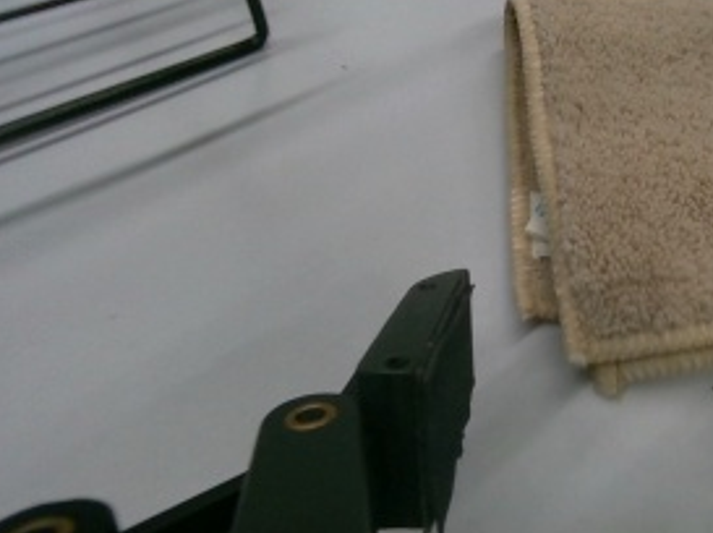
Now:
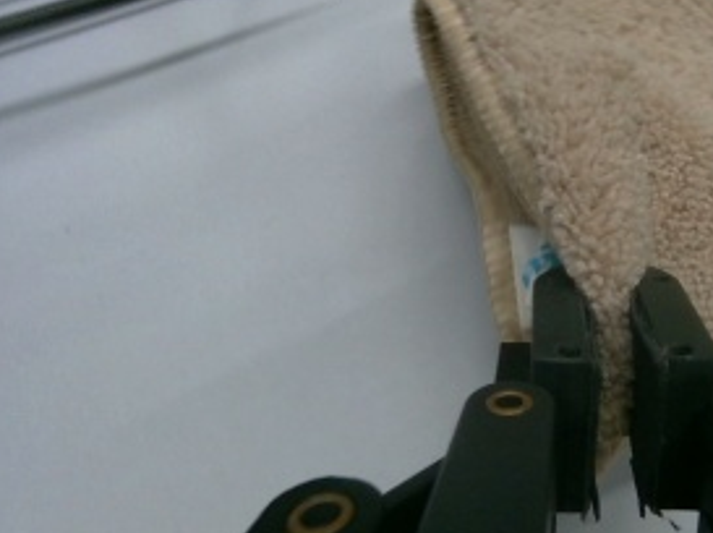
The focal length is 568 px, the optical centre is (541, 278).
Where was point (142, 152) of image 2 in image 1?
[178, 234]
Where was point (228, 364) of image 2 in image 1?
hidden
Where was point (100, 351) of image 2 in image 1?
[163, 433]
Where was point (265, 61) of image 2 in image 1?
[287, 138]
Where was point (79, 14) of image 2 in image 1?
[99, 108]
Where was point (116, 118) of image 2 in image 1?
[148, 204]
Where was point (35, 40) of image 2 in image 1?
[57, 136]
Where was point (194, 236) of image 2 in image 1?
[242, 310]
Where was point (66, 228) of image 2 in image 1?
[112, 315]
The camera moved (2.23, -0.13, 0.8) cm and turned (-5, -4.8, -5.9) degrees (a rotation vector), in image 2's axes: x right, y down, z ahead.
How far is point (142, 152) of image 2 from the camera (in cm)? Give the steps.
In image 1: (178, 234)
Lens distortion: small
Corrected for the turn = (178, 234) rotated by (5, 4.8, 5.9) degrees = (246, 153)
Shift in x = 246 − 142 = 104 px
Pixels from centre = 246 − 541 = -295 px
Depth = (focal length × move right − pixels from centre × move ahead) ÷ shift = (568 × 2.23 − (-295) × 0.8) ÷ 104 = (1266.64 − (-236)) ÷ 104 = 1502.64 ÷ 104 = 14.4 cm
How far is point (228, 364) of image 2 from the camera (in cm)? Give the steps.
In image 1: hidden, so can't triangulate
Estimated depth ≈ 12.4 cm
